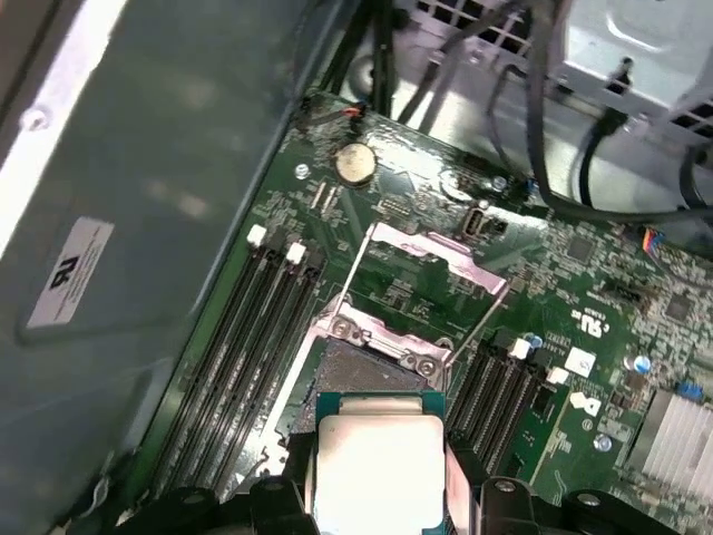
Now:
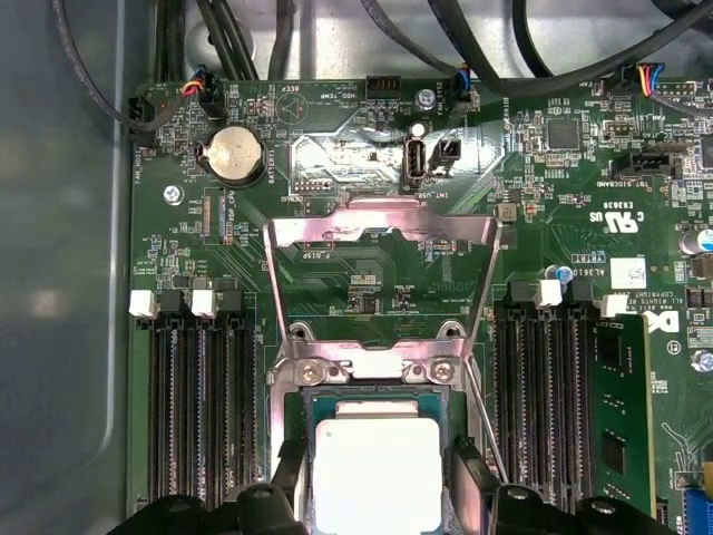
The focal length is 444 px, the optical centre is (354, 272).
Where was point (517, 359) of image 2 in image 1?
[479, 383]
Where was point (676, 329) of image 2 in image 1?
[594, 414]
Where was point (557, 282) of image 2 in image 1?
[528, 344]
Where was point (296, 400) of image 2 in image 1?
[322, 343]
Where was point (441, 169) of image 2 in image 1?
[487, 236]
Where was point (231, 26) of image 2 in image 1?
[389, 71]
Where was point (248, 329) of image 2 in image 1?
[314, 283]
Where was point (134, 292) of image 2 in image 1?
[255, 226]
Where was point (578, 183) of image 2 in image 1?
[574, 286]
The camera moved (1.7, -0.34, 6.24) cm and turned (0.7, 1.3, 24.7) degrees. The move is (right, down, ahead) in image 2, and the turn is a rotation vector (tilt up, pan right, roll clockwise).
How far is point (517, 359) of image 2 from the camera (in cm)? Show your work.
Same point in image 1: (479, 383)
Lens distortion: small
Without the rotation = (479, 383) rotated by (-0.7, -1.3, -24.7) degrees = (505, 328)
Parallax in y = 328 - 359 = -31 px
Pixels from centre = 328 - 272 = 56 px
Depth = (focal length * move down - pixels from centre * move ahead) / parallax = (444 * (-0.34) - 56 * 6.24) / (-31) = (-150.96 - 349.44) / (-31) = -500.4 / (-31) = 16.1 cm
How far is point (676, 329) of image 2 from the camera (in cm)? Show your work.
Same point in image 1: (594, 414)
Lens distortion: small
Without the rotation = (594, 414) rotated by (-0.7, -1.3, -24.7) degrees = (620, 308)
Parallax in x = 620 - 676 = -56 px
Pixels from centre = 620 - 354 = 266 px
Depth = (focal length * move right - pixels from centre * move ahead) / parallax = (444 * 1.7 - 266 * 6.24) / (-56) = (754.8 - 1659.84) / (-56) = -905.04 / (-56) = 16.2 cm
